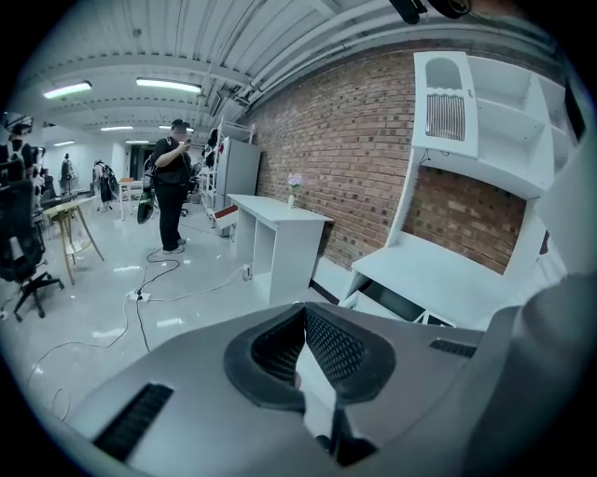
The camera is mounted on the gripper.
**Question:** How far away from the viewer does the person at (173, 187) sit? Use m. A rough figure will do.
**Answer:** 1.2

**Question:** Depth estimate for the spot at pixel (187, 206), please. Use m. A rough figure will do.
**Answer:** 3.4

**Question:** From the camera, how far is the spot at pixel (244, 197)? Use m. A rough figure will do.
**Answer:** 1.6

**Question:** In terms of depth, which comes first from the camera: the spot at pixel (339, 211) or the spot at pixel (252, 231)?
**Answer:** spot at pixel (339, 211)

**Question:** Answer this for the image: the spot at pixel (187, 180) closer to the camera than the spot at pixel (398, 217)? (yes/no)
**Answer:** No

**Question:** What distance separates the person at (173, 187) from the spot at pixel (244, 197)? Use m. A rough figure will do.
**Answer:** 0.8

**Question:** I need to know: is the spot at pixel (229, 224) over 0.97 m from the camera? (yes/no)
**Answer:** Yes

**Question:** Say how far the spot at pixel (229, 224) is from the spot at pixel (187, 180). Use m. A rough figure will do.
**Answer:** 0.7

